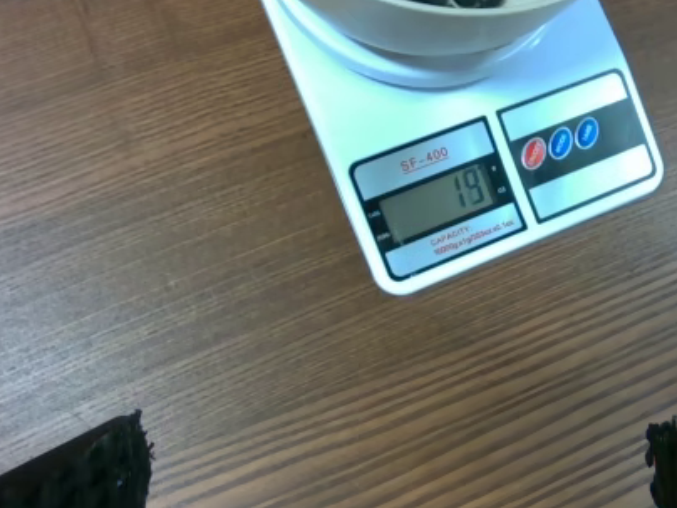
[request] From where this photo was taken, how far away is point (x=404, y=255)?
[reply] 23.8 cm
[request] Is point (x=361, y=295) more distant from the camera than 10 cm? Yes or no?
[reply] yes
[request] Camera-to-scale @ (x=580, y=173) range?
[reply] 24.2 cm
[request] please estimate depth for point (x=230, y=188)
[reply] 26.0 cm
[request] What depth does the camera see point (x=570, y=190) at?
[reply] 24.2 cm
[request] Give the depth of point (x=553, y=478) relative to the camera.
[reply] 24.3 cm
